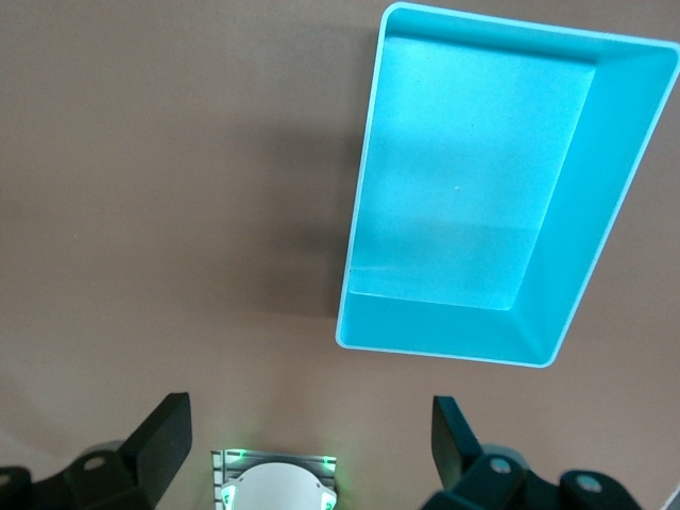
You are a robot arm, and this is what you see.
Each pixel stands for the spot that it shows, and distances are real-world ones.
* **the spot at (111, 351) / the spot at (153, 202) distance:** 9.3 inches.
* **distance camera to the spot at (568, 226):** 17.2 inches.
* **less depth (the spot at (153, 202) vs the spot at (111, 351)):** The spot at (153, 202).
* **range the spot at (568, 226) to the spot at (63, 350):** 25.9 inches.
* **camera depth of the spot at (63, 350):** 22.0 inches.
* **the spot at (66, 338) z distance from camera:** 21.7 inches.
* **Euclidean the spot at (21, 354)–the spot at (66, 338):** 2.9 inches.
